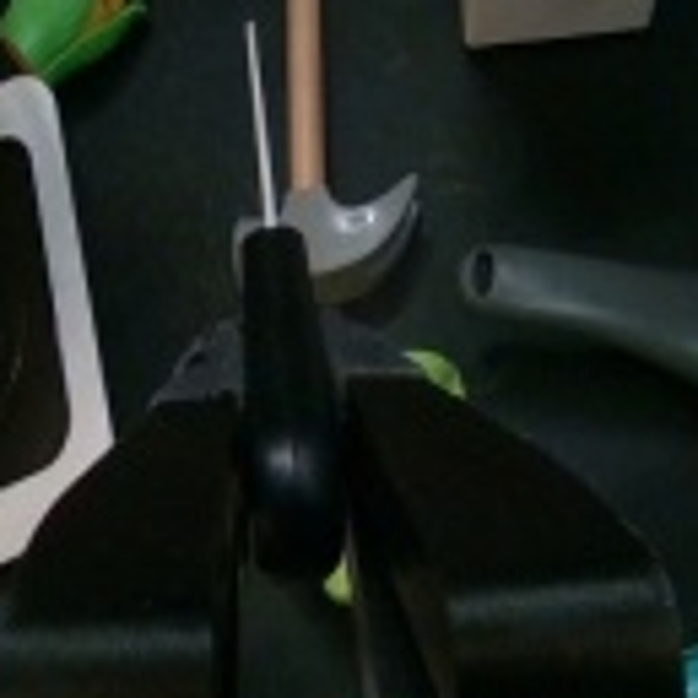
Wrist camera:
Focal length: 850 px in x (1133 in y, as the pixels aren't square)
Question: How far does the camera sit from the spot at <170, 440>? Report lengths in millimeters.
Answer: 99 mm

Question: At what distance from the camera does the spot at <321, 132> appear? Report lengths in millimeters.
Answer: 349 mm

Question: I'm wondering how far the spot at <170, 440> is from the spot at <597, 630>. Report lengths in millimeters.
Answer: 48 mm

Question: depth from camera for the spot at <257, 440>
Report lengths in millimeters.
Answer: 104 mm

